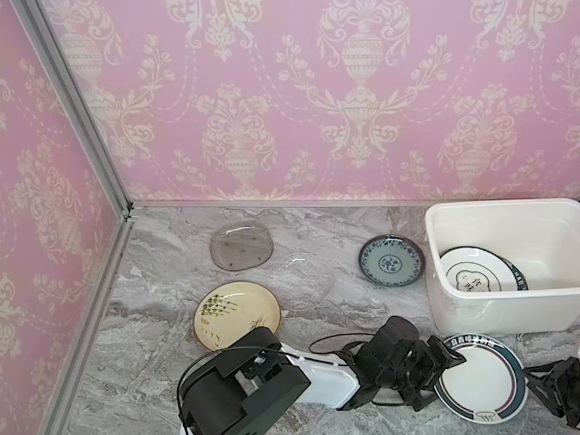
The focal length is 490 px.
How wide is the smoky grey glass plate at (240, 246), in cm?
15.1
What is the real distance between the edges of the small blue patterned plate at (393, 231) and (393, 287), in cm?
14.3
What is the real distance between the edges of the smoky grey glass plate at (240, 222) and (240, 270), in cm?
13.0
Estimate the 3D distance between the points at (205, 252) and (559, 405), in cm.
78.7
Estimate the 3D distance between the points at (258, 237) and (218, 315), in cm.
23.1
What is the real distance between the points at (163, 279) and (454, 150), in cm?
73.5
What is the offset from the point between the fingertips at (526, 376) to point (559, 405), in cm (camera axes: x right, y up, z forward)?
1.7, -2.3, -9.1
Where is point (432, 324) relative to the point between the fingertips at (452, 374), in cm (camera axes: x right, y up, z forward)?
-1.4, 7.7, 11.1
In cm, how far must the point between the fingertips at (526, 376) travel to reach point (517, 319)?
13.9
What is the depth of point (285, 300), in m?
1.055
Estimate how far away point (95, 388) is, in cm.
92.8
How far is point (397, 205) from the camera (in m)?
1.248
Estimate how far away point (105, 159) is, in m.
1.142
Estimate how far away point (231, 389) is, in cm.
53.8
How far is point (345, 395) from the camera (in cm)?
69.4
